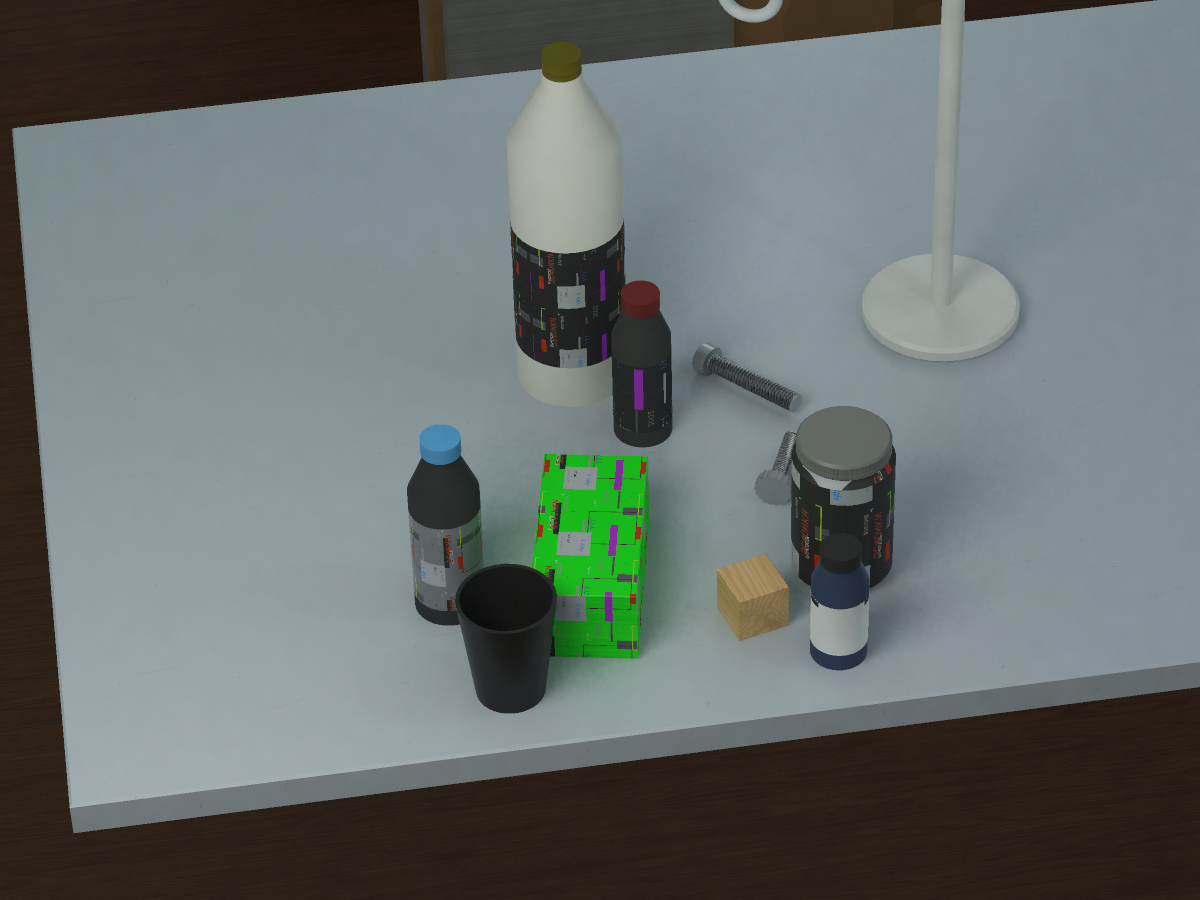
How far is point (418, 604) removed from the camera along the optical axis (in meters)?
3.052

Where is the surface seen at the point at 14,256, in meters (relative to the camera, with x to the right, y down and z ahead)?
(-0.691, -0.228, 4.833)

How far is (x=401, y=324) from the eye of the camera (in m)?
3.313

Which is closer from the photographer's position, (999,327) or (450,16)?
(999,327)

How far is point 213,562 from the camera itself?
122.26 inches

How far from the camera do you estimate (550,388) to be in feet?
10.576

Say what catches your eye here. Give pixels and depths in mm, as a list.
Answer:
- box [594, 551]: 3011 mm

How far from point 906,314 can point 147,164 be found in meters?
0.674

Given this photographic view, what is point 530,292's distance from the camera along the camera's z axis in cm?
316.9

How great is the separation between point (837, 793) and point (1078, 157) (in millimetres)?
923

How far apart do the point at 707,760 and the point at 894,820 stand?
0.206 meters

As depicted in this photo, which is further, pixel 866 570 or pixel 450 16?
pixel 450 16

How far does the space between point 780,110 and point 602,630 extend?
0.689 m

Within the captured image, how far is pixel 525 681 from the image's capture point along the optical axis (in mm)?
2953

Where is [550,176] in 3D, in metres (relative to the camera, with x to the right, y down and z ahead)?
(-0.037, -0.206, 3.082)

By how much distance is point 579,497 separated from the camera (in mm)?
3056

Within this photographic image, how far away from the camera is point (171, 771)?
9.647 feet

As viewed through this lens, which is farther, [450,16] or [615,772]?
[450,16]
